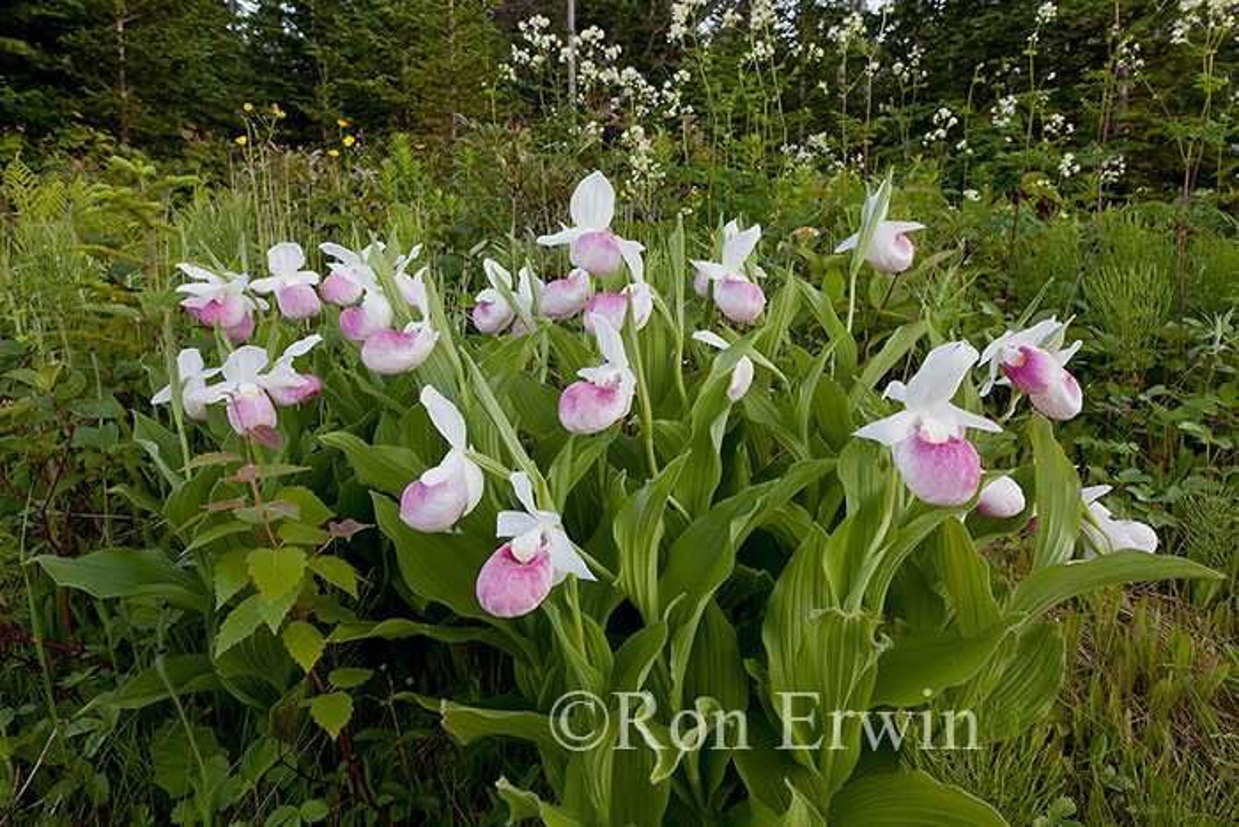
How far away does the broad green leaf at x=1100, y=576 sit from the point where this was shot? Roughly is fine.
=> 506 mm.
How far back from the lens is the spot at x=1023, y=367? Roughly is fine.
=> 504 mm.
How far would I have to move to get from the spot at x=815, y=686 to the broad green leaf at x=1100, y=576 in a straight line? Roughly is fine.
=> 180 mm.
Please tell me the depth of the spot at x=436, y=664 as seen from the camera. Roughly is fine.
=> 689 mm.
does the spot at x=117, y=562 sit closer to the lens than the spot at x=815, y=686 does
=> No.
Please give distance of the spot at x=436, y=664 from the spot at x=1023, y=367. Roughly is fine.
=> 478 mm.
